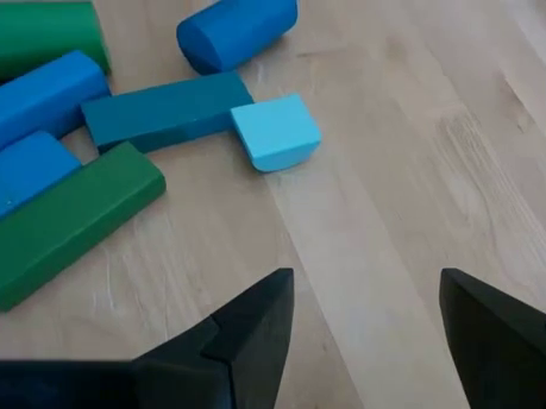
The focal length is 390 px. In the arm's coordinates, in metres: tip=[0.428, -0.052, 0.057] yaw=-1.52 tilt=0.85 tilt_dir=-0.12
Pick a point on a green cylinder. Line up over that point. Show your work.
Green cylinder: at (7, 36)
Where the gripper would land: (327, 327)
Gap right in the image: about -0.142 m
Gap up in the image: about 0.104 m
Image right, in the arm's axes = (cos(yaw), sin(yaw)) = (cos(-1.52), sin(-1.52)) = (0.051, -0.999)
Image up, in the arm's axes = (-sin(yaw), cos(yaw)) = (0.999, 0.051)
Move = gap right * image right + gap up * image up = -0.142 * (0.051, -0.999) + 0.104 * (0.999, 0.051) = (0.097, 0.147) m
New position = tip + move = (0.428, -0.052) + (0.097, 0.147) = (0.525, 0.095) m
Length of the move = sqrt(0.097^2 + 0.147^2) = 0.176 m
Lined up before moving (within 0.02 m)? 0.176 >= 0.02, so no
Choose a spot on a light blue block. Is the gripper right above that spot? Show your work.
Light blue block: at (276, 126)
Where the gripper would land: (327, 327)
Gap right in the image: about -0.029 m
Gap up in the image: about 0.087 m
Image right, in the arm's axes = (cos(yaw), sin(yaw)) = (cos(-1.52), sin(-1.52)) = (0.051, -0.999)
Image up, in the arm's axes = (-sin(yaw), cos(yaw)) = (0.999, 0.051)
Move = gap right * image right + gap up * image up = -0.029 * (0.051, -0.999) + 0.087 * (0.999, 0.051) = (0.085, 0.033) m
New position = tip + move = (0.428, -0.052) + (0.085, 0.033) = (0.513, -0.019) m
Length of the move = sqrt(0.085^2 + 0.033^2) = 0.091 m
Lined up (within 0.02 m)? 0.091 >= 0.02, so no
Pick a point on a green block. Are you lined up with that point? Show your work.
Green block: at (12, 257)
Where the gripper would land: (327, 327)
Gap right in the image: about -0.116 m
Gap up in the image: about 0.015 m
Image right, in the arm's axes = (cos(yaw), sin(yaw)) = (cos(-1.52), sin(-1.52)) = (0.051, -0.999)
Image up, in the arm's axes = (-sin(yaw), cos(yaw)) = (0.999, 0.051)
Move = gap right * image right + gap up * image up = -0.116 * (0.051, -0.999) + 0.015 * (0.999, 0.051) = (0.009, 0.117) m
New position = tip + move = (0.428, -0.052) + (0.009, 0.117) = (0.437, 0.065) m
Length of the move = sqrt(0.009^2 + 0.117^2) = 0.117 m
Lined up (within 0.02 m)? 0.117 >= 0.02, so no
